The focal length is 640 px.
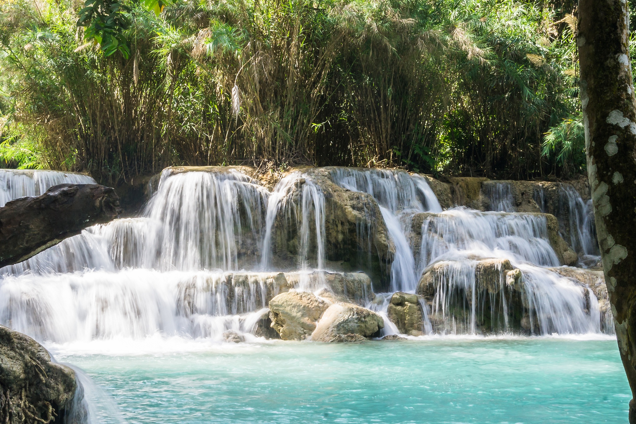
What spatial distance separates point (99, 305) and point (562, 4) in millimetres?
14873

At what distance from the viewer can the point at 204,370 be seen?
578cm

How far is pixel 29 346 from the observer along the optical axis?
10.7 feet

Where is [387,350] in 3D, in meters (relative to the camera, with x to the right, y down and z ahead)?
(0.73, 1.45, 6.83)

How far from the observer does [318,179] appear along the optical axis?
9833mm

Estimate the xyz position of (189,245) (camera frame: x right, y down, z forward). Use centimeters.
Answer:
(-195, 51, 981)

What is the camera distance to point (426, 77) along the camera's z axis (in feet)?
40.4

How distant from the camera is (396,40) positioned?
436 inches

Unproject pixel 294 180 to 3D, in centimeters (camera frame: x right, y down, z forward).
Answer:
(-35, -47, 975)

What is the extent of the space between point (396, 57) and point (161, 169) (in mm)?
4854

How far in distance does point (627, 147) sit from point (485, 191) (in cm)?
1081

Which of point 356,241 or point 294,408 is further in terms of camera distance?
point 356,241

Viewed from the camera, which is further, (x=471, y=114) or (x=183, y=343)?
(x=471, y=114)

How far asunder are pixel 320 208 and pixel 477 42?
16.5ft

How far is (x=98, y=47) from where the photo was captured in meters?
11.0

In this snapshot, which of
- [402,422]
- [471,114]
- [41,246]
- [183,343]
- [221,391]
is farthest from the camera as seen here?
[471,114]

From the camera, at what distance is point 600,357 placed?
21.5 feet

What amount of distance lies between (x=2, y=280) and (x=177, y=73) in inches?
208

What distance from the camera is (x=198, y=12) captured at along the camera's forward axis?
1064 cm

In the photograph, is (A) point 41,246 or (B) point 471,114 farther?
(B) point 471,114

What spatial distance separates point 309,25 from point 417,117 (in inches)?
113

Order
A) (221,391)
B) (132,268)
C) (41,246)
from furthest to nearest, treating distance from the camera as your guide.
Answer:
(132,268)
(221,391)
(41,246)

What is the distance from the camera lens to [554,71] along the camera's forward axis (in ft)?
43.6
